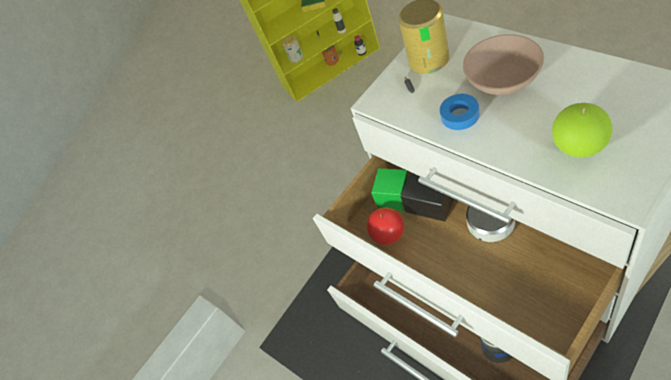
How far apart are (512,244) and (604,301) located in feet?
0.661

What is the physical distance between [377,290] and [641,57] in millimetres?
1856

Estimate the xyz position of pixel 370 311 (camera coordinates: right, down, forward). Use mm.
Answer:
(73, 252, 1113)

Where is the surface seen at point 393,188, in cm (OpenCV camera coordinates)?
(11.2, -0.4, 103.2)

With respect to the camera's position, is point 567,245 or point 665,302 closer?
point 567,245

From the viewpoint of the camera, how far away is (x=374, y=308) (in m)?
1.198

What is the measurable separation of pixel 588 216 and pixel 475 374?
46.4 cm

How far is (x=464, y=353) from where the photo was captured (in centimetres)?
108.7

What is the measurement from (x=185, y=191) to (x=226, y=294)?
0.660m

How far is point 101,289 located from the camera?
2.469 meters

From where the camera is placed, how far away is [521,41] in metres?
0.897

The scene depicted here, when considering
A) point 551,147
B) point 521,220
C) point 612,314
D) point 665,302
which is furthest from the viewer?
point 665,302

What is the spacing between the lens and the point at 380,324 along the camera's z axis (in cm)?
107.3

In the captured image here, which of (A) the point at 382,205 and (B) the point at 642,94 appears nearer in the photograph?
(B) the point at 642,94

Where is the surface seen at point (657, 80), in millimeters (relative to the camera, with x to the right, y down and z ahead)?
(490, -167, 818)

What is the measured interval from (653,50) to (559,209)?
6.602ft

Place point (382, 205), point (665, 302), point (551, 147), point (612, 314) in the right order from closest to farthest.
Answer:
1. point (551, 147)
2. point (612, 314)
3. point (382, 205)
4. point (665, 302)

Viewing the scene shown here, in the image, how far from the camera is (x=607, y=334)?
1.003m

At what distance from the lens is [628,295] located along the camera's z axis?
94.3cm

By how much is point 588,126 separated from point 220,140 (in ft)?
7.537

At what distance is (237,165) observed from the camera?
2671 mm

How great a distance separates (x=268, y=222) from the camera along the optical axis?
241.4 centimetres
